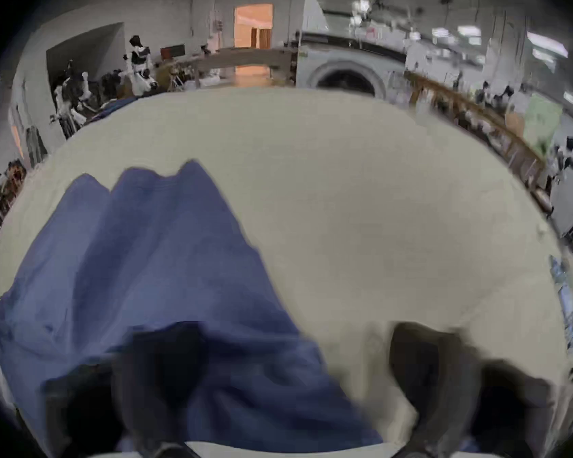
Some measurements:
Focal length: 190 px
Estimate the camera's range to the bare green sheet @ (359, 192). 18.5 cm
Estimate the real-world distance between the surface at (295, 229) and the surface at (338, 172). 9.8 cm
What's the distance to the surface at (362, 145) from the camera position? 25.7 cm
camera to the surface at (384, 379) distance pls 8.1 cm
